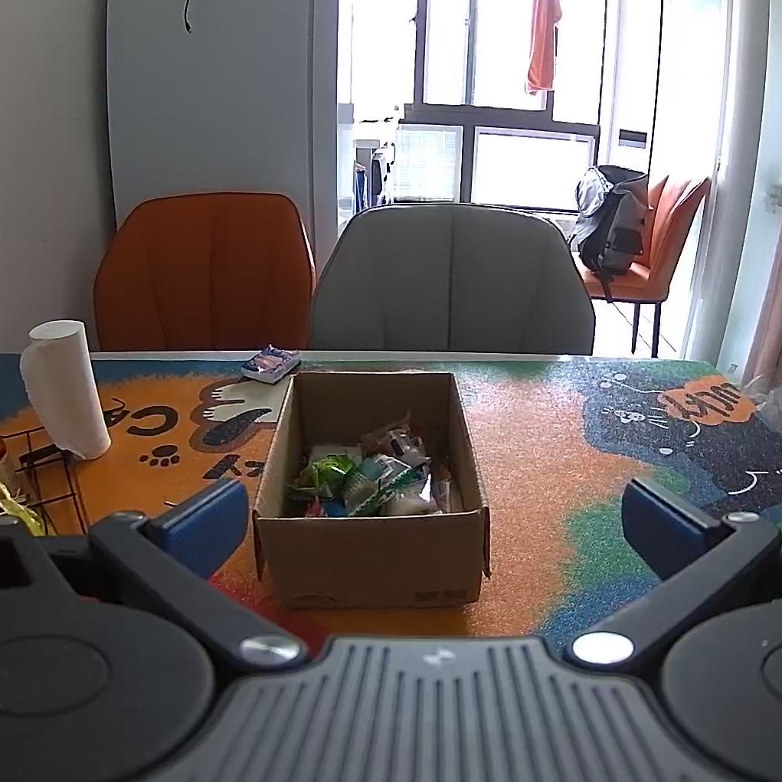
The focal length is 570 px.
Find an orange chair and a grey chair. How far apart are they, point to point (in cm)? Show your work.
Orange chair: at (207, 275), depth ≈ 108.3 cm
Grey chair: at (451, 287), depth ≈ 99.6 cm
Offset in the image plane ≈ 49.1 cm
Depth offset = 108.3 − 99.6 = 8.7 cm
Straight-line distance = √(offset in the image plane² + depth offset²) = √(49.1² + 8.7²) = 49.9 cm
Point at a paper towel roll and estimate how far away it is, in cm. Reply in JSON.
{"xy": [63, 387], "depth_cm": 48.8}
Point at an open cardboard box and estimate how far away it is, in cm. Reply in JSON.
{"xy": [366, 561], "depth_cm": 36.9}
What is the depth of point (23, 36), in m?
0.715
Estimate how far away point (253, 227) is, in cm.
107.7
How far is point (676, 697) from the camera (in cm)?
4.9
